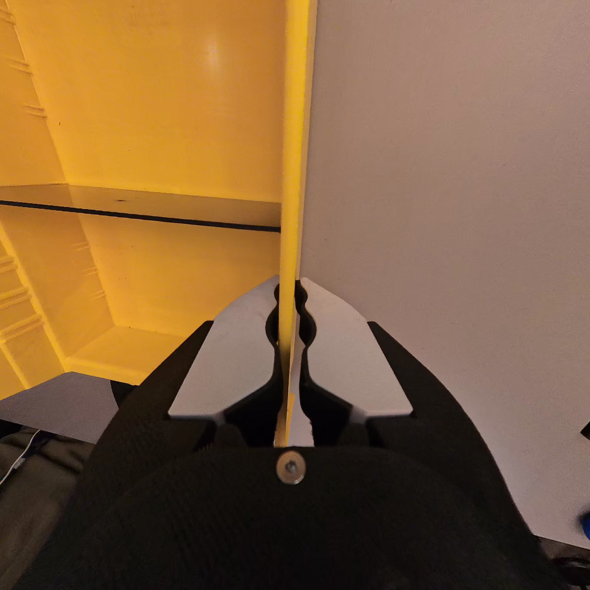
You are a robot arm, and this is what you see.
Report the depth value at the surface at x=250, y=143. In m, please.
0.154m
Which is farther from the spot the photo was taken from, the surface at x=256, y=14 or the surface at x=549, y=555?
the surface at x=549, y=555
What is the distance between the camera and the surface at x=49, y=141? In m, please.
0.174m
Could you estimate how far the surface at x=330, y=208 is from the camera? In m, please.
0.165m
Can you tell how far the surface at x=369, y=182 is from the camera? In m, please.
0.154m
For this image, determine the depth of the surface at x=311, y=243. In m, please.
0.177m
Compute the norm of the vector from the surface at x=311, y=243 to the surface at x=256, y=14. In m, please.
0.123m
